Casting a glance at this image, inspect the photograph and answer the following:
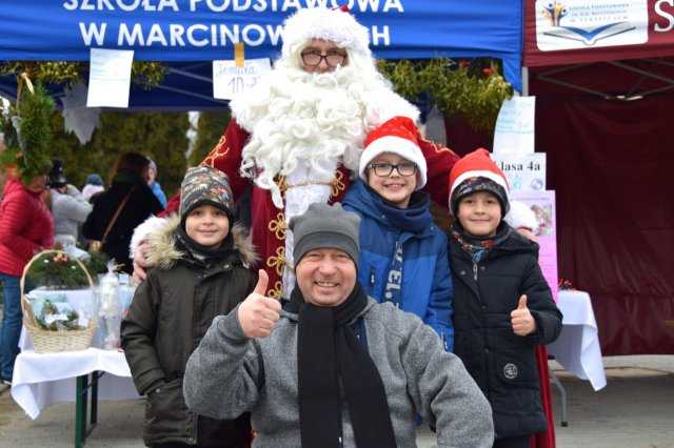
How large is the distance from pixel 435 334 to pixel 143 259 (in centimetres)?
136

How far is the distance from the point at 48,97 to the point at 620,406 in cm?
439

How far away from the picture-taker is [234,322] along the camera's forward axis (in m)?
2.21

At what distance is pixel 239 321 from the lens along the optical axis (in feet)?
7.22

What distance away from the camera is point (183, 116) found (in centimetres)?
2231

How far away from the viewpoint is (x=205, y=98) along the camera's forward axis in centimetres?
866

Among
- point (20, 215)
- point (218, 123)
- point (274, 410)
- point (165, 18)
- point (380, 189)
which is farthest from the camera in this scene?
point (218, 123)

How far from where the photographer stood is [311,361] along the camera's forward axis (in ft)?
7.71

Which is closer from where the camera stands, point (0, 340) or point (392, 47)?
point (392, 47)

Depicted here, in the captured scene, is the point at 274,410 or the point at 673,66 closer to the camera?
the point at 274,410

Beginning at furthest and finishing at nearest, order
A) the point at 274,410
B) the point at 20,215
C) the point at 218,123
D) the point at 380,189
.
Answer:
the point at 218,123
the point at 20,215
the point at 380,189
the point at 274,410

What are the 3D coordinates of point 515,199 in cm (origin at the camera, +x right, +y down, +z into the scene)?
(95, -13, 515)

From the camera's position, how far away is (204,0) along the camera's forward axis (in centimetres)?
538

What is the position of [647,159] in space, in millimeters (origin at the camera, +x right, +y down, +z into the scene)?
(2482, -518, 7727)

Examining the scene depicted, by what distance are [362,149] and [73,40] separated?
102 inches

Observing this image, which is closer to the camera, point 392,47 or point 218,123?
point 392,47

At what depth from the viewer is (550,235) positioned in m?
5.27

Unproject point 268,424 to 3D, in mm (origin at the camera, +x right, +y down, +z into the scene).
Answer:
(-171, 496, 2387)

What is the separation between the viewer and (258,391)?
2.38 m

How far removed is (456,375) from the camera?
2363mm

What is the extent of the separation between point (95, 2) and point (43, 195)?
10.2ft

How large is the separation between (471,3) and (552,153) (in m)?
2.72

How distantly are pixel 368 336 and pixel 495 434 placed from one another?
857 mm
